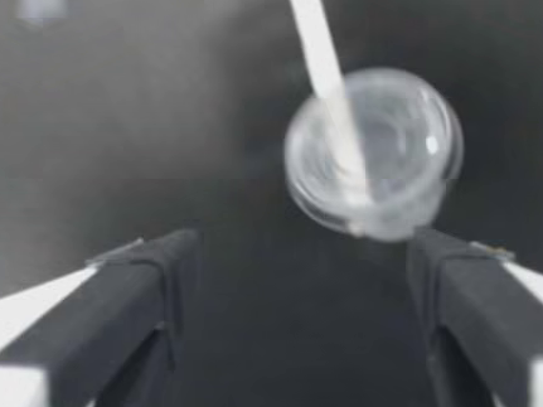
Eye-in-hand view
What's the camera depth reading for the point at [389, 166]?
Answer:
9.3 in
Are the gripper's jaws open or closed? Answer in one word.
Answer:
Open
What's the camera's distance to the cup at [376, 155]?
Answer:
9.4 in
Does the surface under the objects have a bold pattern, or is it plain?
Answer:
The surface looks plain and dark, with no bold pattern.
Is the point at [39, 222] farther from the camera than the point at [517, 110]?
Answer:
yep
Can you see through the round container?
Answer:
Yes, the round container is clear.
